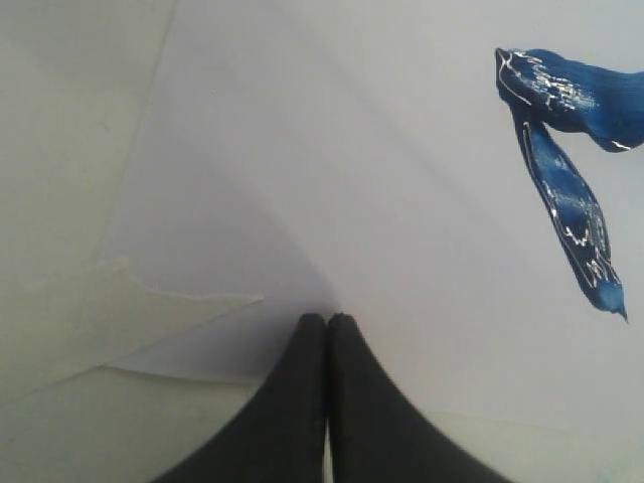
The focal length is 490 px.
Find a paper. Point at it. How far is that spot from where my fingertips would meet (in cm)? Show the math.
Where the fingertips would meet: pixel (327, 351), depth: about 12.0 cm
Paper: pixel (72, 326), depth: about 11.2 cm
Ahead = object depth - fingertip depth = 11.2 - 12.0 = -0.8 cm
Right of the fingertips: about -5.7 cm
Down from the fingertips: about -0.8 cm
Straight-line distance = sqrt(ahead^2 + right^2 + down^2) = sqrt((-0.8)^2 + (-5.7)^2 + (-0.8)^2) = 5.8 cm
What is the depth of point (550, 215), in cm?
17.5
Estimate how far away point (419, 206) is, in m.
0.152
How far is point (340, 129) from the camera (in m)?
0.141
